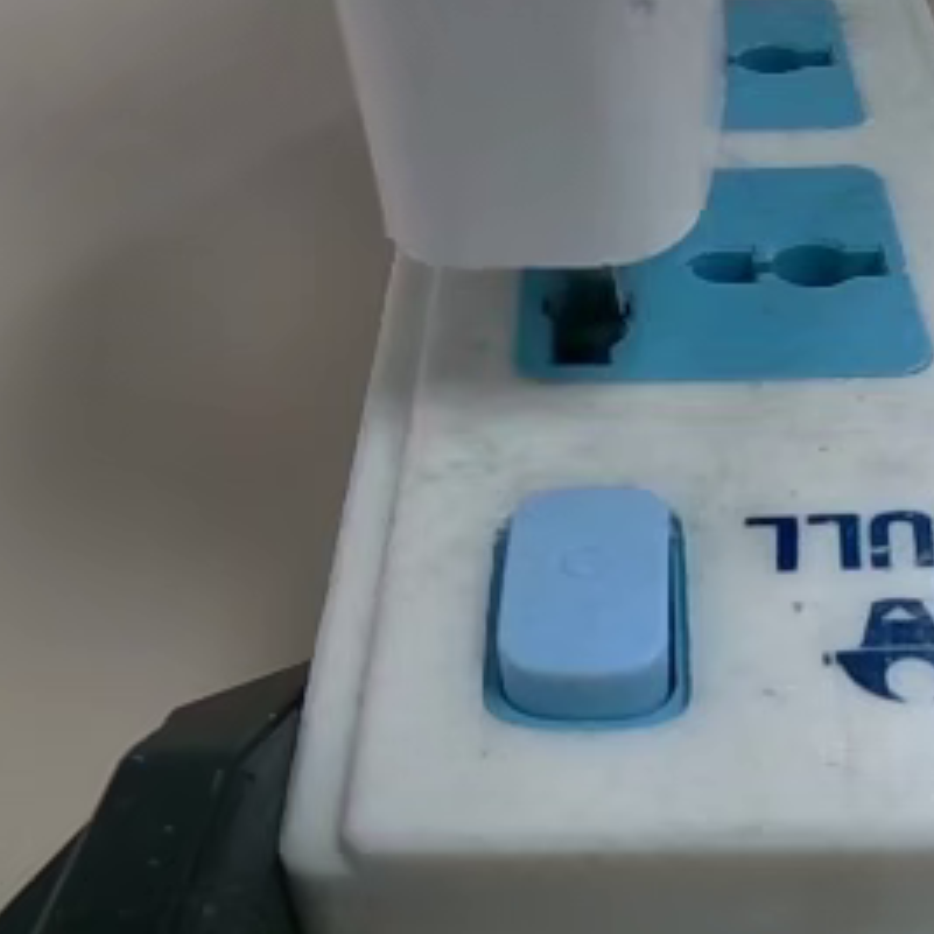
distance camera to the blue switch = 9 cm
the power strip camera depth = 9 cm
